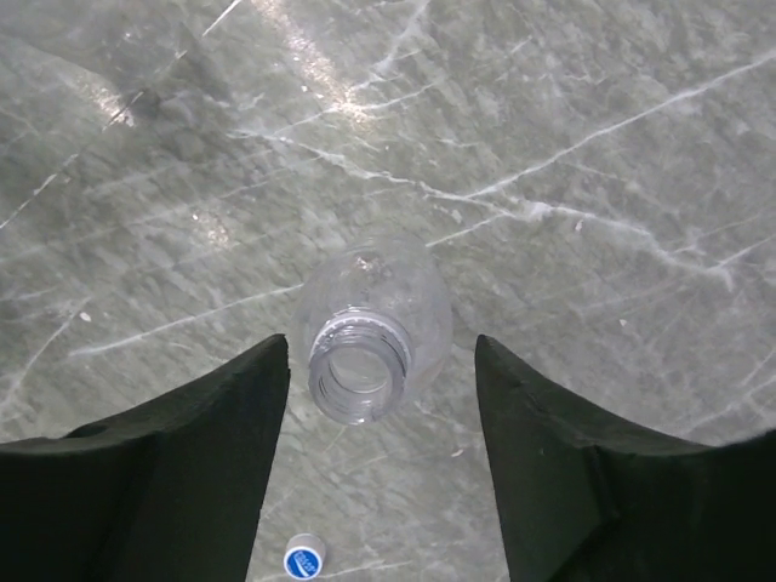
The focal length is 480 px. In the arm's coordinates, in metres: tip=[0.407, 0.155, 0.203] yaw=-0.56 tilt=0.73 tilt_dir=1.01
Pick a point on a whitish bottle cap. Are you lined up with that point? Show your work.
Whitish bottle cap: pixel (306, 551)
Spot straight below the gripper: (379, 347)
Error right in the picture ≈ -0.066 m
Error up in the picture ≈ -0.207 m
Picture right, in the arm's axes = (cos(yaw), sin(yaw)) = (cos(-0.56), sin(-0.56)) = (0.847, -0.531)
Picture up, in the arm's axes = (-sin(yaw), cos(yaw)) = (0.531, 0.847)
Move = error right × picture right + error up × picture up = -0.066 × (0.847, -0.531) + (-0.207) × (0.531, 0.847) = (-0.166, -0.140) m
New position = tip + move = (0.407, 0.155) + (-0.166, -0.140) = (0.241, 0.015) m
Length of the move = √((-0.166)² + (-0.140)²) = 0.217 m
Lined up (within 0.02 m)? 0.217 ≥ 0.02, so no
